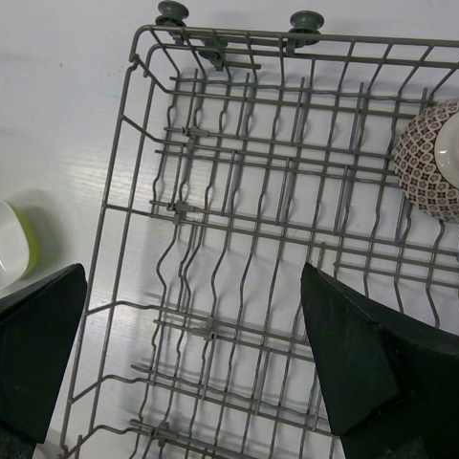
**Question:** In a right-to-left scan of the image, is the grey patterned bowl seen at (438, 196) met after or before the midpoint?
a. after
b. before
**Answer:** b

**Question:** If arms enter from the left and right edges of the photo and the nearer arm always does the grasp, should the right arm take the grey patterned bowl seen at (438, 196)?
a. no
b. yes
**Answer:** b

